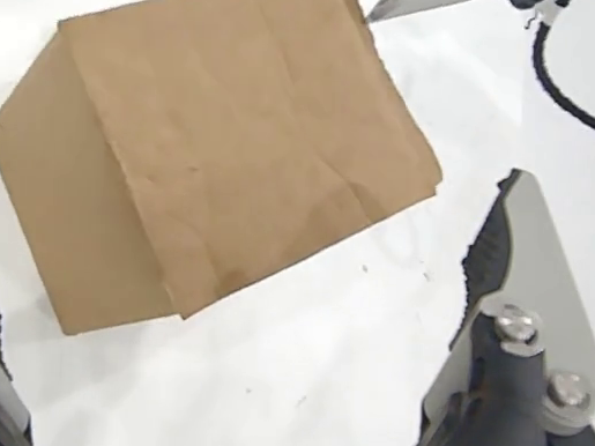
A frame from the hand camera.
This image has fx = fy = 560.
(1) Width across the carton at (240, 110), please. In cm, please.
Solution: Approximately 7.8 cm.
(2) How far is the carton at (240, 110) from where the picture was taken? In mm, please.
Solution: 146 mm or so.
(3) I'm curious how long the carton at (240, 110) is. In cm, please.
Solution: It's 12.9 cm long.
